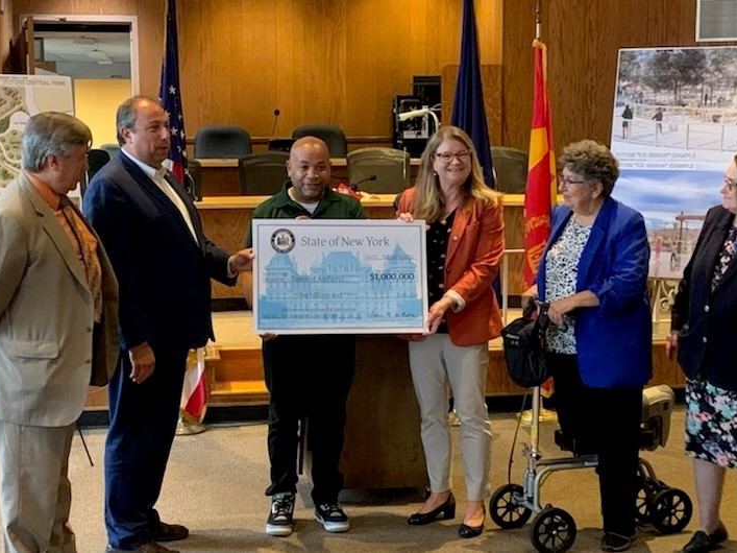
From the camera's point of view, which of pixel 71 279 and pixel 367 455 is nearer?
pixel 71 279

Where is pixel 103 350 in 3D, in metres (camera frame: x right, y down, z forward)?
(-0.80, 0.22, 2.92)

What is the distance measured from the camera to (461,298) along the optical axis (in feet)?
11.0

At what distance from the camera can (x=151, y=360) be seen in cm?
307

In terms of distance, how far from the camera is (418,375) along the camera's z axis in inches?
140

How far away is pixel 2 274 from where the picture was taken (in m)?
2.57

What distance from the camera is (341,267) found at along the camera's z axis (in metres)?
3.46

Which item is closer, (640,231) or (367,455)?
(640,231)

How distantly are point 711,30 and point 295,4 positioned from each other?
5.99 metres

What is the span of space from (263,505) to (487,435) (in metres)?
1.02

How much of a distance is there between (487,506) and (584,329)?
39.6 inches

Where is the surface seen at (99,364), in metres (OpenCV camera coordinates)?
(-0.81, 0.26, 2.92)

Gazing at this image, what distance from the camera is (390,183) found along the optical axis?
770 centimetres

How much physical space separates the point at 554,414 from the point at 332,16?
23.4 ft

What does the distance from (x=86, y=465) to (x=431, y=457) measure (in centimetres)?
171

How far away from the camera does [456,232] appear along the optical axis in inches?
136

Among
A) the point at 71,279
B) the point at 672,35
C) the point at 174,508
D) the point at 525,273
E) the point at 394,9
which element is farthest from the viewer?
the point at 394,9

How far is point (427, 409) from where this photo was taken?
11.7 ft

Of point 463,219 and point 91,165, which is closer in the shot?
point 463,219

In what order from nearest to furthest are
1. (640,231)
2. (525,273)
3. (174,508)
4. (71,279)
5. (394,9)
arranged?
(71,279) < (640,231) < (174,508) < (525,273) < (394,9)

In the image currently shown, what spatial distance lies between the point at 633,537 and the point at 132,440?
1773mm

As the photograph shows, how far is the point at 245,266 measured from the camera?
3.44m

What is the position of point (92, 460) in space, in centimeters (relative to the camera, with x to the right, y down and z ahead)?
(-127, 85, 446)
